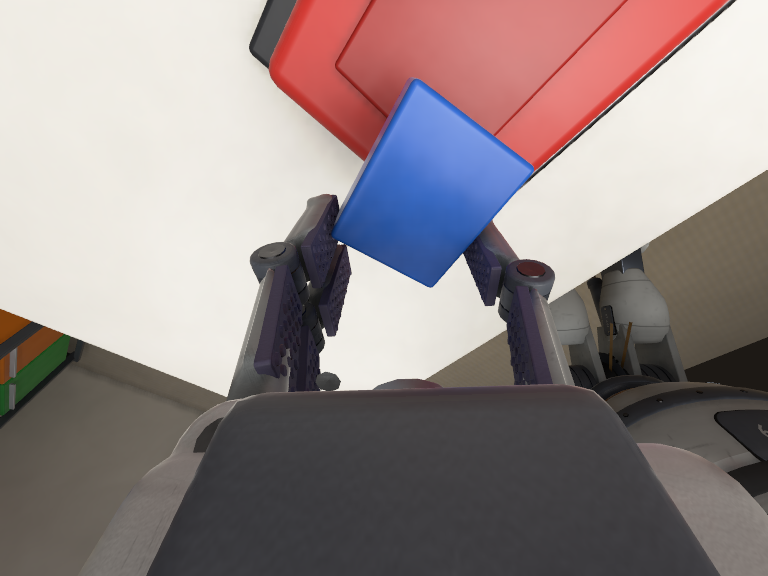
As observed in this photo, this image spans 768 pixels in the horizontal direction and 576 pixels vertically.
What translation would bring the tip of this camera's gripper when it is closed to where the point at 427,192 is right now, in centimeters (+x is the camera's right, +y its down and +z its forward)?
(0.7, -1.7, -2.9)

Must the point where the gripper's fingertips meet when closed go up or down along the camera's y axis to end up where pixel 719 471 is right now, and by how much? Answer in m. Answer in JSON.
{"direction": "down", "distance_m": 0.039}

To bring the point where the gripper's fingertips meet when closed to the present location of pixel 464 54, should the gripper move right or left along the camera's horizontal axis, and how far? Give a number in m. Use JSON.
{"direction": "right", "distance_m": 0.032}

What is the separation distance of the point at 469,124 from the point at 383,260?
0.184 feet

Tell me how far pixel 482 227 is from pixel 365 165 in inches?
1.94

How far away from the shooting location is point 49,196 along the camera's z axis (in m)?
0.28

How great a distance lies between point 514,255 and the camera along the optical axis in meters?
0.10

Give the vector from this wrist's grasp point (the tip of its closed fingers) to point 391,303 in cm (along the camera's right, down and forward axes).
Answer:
(0.1, 3.6, 21.9)

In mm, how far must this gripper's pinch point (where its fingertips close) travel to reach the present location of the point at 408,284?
202

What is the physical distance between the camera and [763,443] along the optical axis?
310 mm

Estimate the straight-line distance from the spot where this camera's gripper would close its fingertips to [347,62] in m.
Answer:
0.10

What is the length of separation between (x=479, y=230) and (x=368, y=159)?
0.161ft

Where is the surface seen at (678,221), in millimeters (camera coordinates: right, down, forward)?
(279, -63, 276)

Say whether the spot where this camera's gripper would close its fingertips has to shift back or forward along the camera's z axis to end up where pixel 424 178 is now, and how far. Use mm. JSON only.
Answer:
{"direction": "back", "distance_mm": 31}

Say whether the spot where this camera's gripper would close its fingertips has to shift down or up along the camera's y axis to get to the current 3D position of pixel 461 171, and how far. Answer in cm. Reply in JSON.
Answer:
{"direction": "up", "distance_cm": 2.2}

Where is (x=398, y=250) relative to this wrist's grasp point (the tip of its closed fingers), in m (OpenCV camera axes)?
(-0.003, 0.002, -0.014)

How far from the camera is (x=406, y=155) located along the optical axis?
96 mm

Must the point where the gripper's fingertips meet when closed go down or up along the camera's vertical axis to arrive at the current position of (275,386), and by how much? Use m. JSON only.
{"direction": "down", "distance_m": 0.037}

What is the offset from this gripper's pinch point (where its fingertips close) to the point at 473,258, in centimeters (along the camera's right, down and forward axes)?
(2.9, 0.5, -0.9)

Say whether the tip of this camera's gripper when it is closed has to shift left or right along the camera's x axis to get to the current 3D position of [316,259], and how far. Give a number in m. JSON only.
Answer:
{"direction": "left", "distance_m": 0.032}
